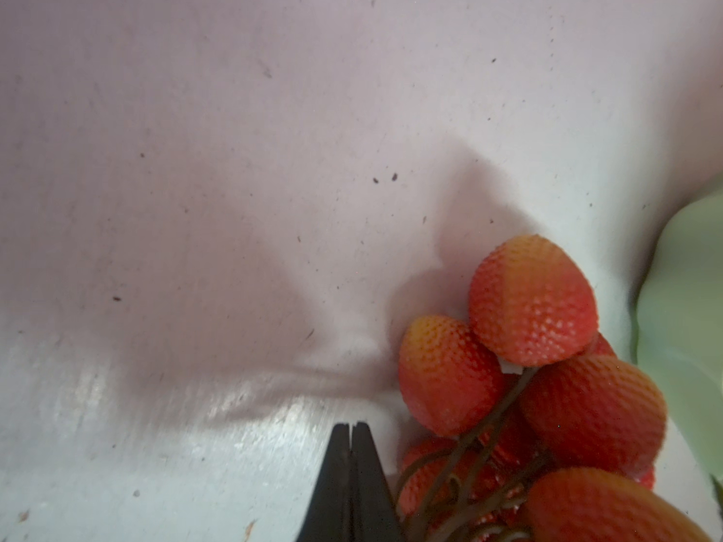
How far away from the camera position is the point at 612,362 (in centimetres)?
10.7

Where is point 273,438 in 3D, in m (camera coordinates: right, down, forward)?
(-0.032, 0.056, 0.117)

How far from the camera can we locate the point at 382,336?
0.423 feet

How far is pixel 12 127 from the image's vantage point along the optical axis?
2.62 inches

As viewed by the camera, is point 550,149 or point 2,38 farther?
point 550,149

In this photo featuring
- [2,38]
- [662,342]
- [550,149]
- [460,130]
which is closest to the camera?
[2,38]

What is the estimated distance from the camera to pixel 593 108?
152mm

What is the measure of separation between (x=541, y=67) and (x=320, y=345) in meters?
0.13

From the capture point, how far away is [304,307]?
0.361ft

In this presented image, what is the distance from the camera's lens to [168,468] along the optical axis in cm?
10.2

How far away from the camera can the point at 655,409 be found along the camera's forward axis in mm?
100

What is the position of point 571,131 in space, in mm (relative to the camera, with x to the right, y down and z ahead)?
(93, -58, 148)

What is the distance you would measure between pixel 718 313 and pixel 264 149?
201 millimetres

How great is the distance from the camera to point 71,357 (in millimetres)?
82

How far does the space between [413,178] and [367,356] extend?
0.212 feet

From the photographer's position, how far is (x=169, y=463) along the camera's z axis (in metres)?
0.10

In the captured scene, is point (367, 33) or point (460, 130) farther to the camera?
point (460, 130)

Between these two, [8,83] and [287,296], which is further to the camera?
[287,296]

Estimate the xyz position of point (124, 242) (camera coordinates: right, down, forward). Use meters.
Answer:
(-0.061, -0.007, 0.081)

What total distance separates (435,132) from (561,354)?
3.04 inches

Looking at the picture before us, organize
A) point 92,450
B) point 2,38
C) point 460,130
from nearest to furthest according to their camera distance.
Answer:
point 2,38, point 92,450, point 460,130

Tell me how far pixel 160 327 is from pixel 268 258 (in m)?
0.04
